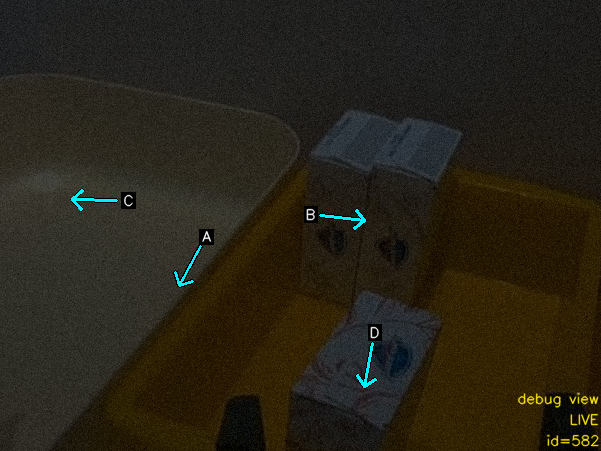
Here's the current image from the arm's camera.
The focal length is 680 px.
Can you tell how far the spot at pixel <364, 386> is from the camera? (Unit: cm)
22.5 cm
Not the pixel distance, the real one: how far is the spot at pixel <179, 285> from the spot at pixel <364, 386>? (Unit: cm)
23.1 cm
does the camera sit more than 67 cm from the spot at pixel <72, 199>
No
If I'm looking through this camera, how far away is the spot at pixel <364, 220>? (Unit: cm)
37.0 cm
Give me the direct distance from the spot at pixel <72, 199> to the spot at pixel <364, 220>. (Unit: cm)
24.7 cm
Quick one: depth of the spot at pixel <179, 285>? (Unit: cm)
43.4 cm
